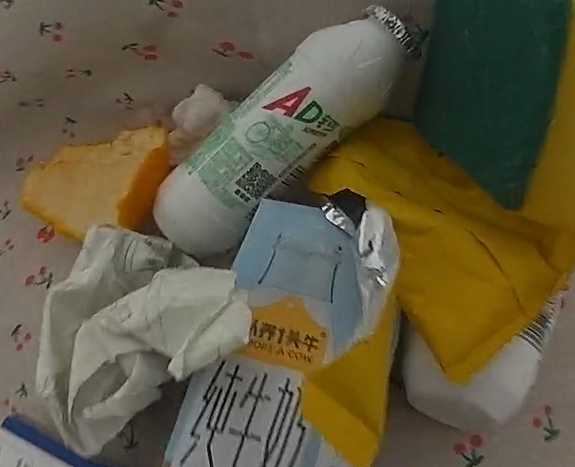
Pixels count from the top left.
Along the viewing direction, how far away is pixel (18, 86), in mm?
206 millimeters.

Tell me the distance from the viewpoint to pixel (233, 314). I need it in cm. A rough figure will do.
12 centimeters.

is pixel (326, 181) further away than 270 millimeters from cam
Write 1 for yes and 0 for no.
0

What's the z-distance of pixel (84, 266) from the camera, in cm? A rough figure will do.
16 centimeters.

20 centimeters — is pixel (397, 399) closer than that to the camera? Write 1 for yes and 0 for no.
1

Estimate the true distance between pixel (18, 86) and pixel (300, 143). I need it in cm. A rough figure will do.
15 centimeters.

